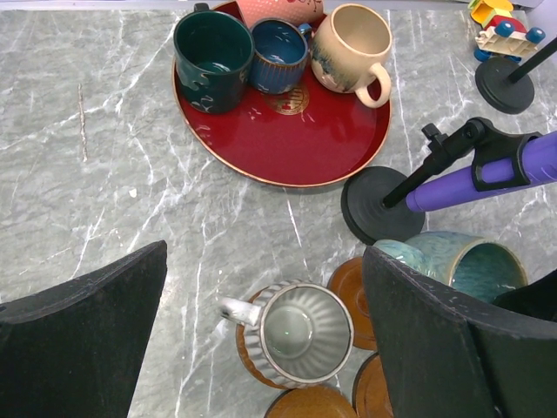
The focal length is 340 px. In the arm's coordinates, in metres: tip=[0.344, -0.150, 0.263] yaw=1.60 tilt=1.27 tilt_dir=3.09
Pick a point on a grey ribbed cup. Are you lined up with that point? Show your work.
Grey ribbed cup: pixel (294, 332)
Going straight down, the gripper lands at: (224, 299)
Gap right in the picture ≈ 0.083 m
Gap up in the picture ≈ -0.024 m
Picture right, in the arm's axes = (cos(yaw), sin(yaw)) = (cos(1.60), sin(1.60)) = (-0.029, 1.000)
Picture up, in the arm's axes = (-sin(yaw), cos(yaw)) = (-1.000, -0.029)
Move = gap right × picture right + gap up × picture up = 0.083 × (-0.029, 1.000) + (-0.024) × (-1.000, -0.029) = (0.022, 0.084) m
Target = tip + move = (0.344, -0.150) + (0.022, 0.084) = (0.366, -0.066) m
Distance to move = √(0.022² + 0.084²) = 0.087 m
Lined up (within 0.02 m)? 0.087 ≥ 0.02, so no
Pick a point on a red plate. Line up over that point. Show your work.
Red plate: pixel (287, 139)
Going straight down, the gripper lands at: (224, 299)
Gap right in the picture ≈ 0.074 m
Gap up in the picture ≈ 0.217 m
Picture right, in the arm's axes = (cos(yaw), sin(yaw)) = (cos(1.60), sin(1.60)) = (-0.029, 1.000)
Picture up, in the arm's axes = (-sin(yaw), cos(yaw)) = (-1.000, -0.029)
Move = gap right × picture right + gap up × picture up = 0.074 × (-0.029, 1.000) + 0.217 × (-1.000, -0.029) = (-0.219, 0.068) m
Target = tip + move = (0.344, -0.150) + (-0.219, 0.068) = (0.125, -0.082) m
Distance to move = √((-0.219)² + 0.068²) = 0.229 m
Already lined up (within 0.02 m)? 0.229 ≥ 0.02, so no
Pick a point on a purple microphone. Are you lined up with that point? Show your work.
Purple microphone: pixel (452, 188)
Going straight down, the gripper lands at: (224, 299)
Gap right in the picture ≈ 0.217 m
Gap up in the picture ≈ 0.113 m
Picture right, in the arm's axes = (cos(yaw), sin(yaw)) = (cos(1.60), sin(1.60)) = (-0.029, 1.000)
Picture up, in the arm's axes = (-sin(yaw), cos(yaw)) = (-1.000, -0.029)
Move = gap right × picture right + gap up × picture up = 0.217 × (-0.029, 1.000) + 0.113 × (-1.000, -0.029) = (-0.119, 0.214) m
Target = tip + move = (0.344, -0.150) + (-0.119, 0.214) = (0.225, 0.064) m
Distance to move = √((-0.119)² + 0.214²) = 0.245 m
Lined up (within 0.02 m)? 0.245 ≥ 0.02, so no
